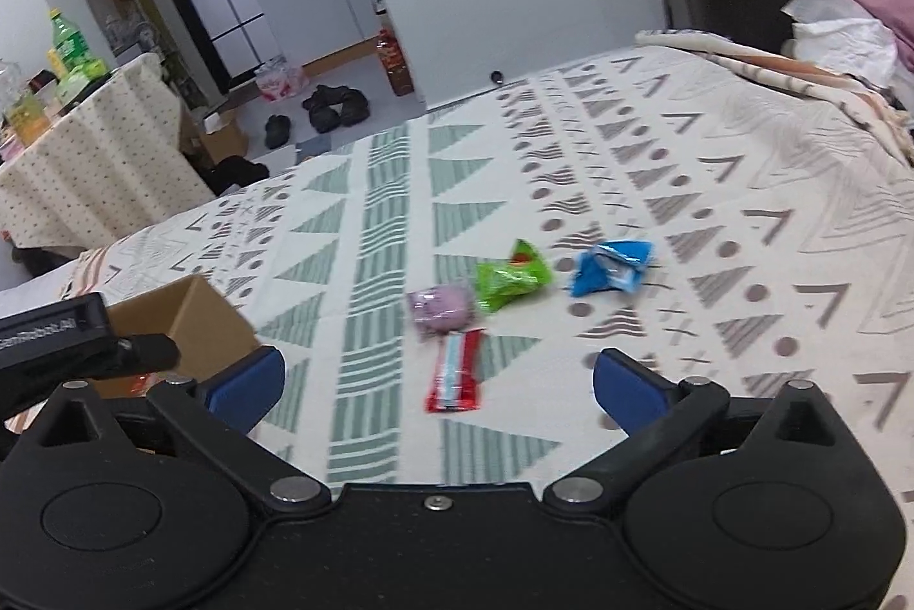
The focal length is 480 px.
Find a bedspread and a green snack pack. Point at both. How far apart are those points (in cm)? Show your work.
Bedspread: pixel (798, 242), depth ~ 27.8 cm
Green snack pack: pixel (501, 282), depth ~ 34.6 cm
Offset in the image plane ~ 21.9 cm
Depth offset = 34.6 - 27.8 = 6.8 cm
Straight-line distance = sqrt(offset in the image plane**2 + depth offset**2) = sqrt(21.9**2 + 6.8**2) = 22.9 cm
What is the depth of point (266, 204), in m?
0.625
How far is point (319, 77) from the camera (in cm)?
260.5
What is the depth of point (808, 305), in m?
0.242
